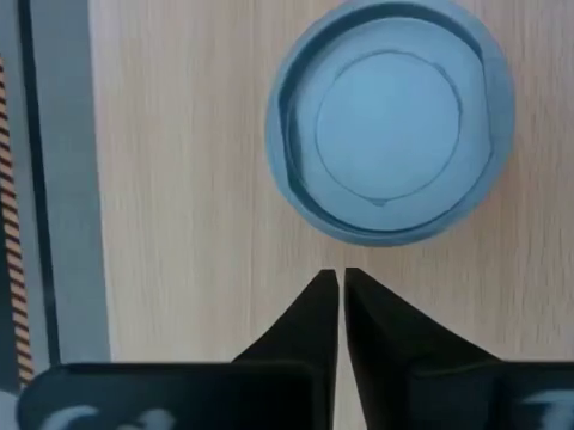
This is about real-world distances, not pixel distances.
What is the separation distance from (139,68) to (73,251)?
1.565m

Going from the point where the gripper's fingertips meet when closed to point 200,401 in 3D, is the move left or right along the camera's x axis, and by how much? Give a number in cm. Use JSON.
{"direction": "left", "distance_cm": 2.2}

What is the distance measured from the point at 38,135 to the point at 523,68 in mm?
1754

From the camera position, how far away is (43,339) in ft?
5.168

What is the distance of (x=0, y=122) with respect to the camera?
5.091ft

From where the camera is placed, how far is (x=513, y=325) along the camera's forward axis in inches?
6.03

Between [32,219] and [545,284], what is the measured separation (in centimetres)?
176.1

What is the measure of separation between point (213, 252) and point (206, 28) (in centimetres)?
9.1

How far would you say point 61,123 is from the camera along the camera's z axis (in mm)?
1482

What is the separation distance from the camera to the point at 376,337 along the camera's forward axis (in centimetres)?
7.2

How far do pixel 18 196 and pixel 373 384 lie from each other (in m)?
1.828

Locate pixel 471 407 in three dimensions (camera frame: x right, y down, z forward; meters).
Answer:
(0.020, 0.021, 0.040)

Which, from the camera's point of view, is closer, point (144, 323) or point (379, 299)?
point (379, 299)

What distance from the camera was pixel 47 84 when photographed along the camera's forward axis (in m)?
1.484

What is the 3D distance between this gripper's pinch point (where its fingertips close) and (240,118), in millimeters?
79

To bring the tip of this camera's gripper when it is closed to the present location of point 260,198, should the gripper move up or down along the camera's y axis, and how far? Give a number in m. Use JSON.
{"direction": "up", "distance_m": 0.027}

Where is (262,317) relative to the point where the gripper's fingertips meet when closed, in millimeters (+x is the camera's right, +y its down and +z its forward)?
(-24, 21, 47)

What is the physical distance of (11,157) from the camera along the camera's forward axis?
1564 mm

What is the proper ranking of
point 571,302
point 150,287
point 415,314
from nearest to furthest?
1. point 415,314
2. point 571,302
3. point 150,287

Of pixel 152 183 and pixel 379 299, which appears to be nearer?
pixel 379 299

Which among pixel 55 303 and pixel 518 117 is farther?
pixel 55 303

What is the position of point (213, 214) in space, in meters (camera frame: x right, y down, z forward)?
(-0.030, 0.000, 0.162)

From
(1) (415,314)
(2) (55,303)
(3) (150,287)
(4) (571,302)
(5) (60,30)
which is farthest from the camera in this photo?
(2) (55,303)

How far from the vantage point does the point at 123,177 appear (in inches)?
7.14

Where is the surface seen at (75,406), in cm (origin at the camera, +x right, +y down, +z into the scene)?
(-2.0, 1.8, 3.7)

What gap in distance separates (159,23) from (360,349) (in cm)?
15.4

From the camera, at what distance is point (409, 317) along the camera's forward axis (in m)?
0.074
